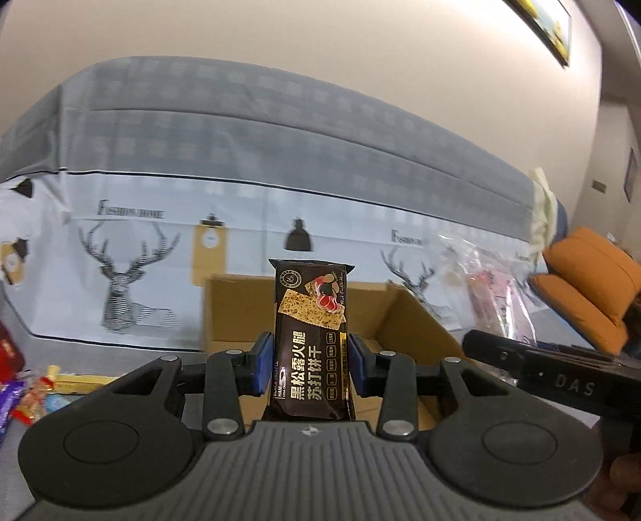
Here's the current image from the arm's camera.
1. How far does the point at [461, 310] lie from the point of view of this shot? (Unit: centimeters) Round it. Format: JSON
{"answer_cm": 71}
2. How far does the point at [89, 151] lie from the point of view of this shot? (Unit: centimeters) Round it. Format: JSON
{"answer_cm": 42}
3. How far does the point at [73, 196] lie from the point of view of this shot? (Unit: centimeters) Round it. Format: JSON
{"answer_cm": 41}
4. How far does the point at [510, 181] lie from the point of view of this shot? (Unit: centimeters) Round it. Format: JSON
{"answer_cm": 87}
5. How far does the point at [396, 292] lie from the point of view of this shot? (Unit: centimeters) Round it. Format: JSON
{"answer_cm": 44}
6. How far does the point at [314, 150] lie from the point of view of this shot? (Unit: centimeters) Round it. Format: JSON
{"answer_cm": 59}
